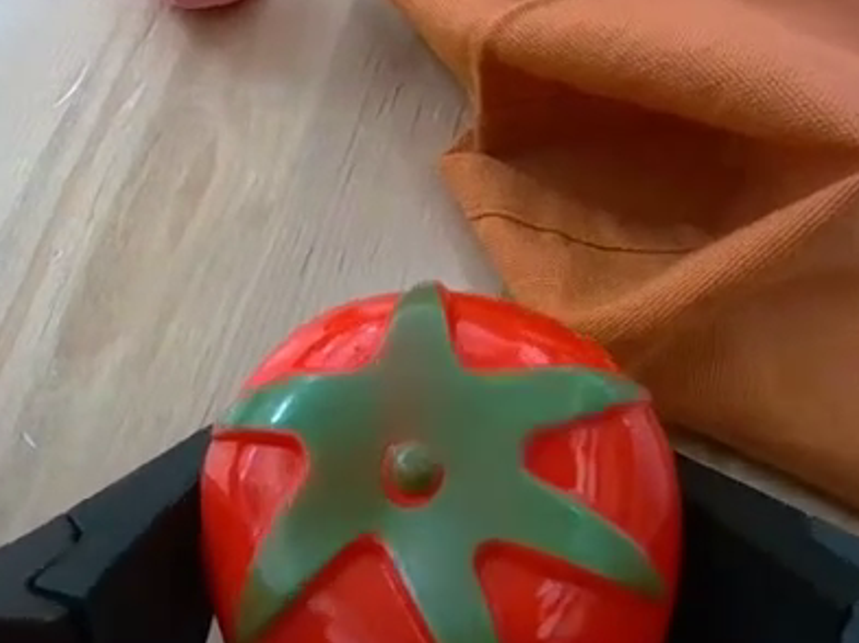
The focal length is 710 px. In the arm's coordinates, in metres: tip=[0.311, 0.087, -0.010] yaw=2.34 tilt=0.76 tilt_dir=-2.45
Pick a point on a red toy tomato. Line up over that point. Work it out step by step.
Red toy tomato: at (438, 512)
Going straight down, the gripper lands at: (428, 462)
Error right in the image ≈ -0.005 m
Error up in the image ≈ -0.014 m
Image right, in the arm's axes = (cos(yaw), sin(yaw)) = (cos(2.34), sin(2.34)) = (-0.696, 0.718)
Image up, in the arm's axes = (-sin(yaw), cos(yaw)) = (-0.718, -0.696)
Move = error right × image right + error up × image up = -0.005 × (-0.696, 0.718) + (-0.014) × (-0.718, -0.696) = (0.014, 0.006) m
Target = tip + move = (0.311, 0.087) + (0.014, 0.006) = (0.325, 0.093) m
Length of the move = √(0.014² + 0.006²) = 0.015 m
Lined up before the move (within 0.02 m)? 0.015 < 0.02, so yes
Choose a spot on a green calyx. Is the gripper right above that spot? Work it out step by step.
Green calyx: at (412, 464)
Going straight down, the gripper lands at: (428, 462)
Error right in the image ≈ -0.008 m
Error up in the image ≈ -0.009 m
Image right, in the arm's axes = (cos(yaw), sin(yaw)) = (cos(2.34), sin(2.34)) = (-0.696, 0.718)
Image up, in the arm's axes = (-sin(yaw), cos(yaw)) = (-0.718, -0.696)
Move = error right × image right + error up × image up = -0.008 × (-0.696, 0.718) + (-0.009) × (-0.718, -0.696) = (0.012, 0.001) m
Target = tip + move = (0.311, 0.087) + (0.012, 0.001) = (0.323, 0.088) m
Length of the move = √(0.012² + 0.001²) = 0.012 m
Lined up (within 0.02 m)? 0.012 < 0.02, so yes
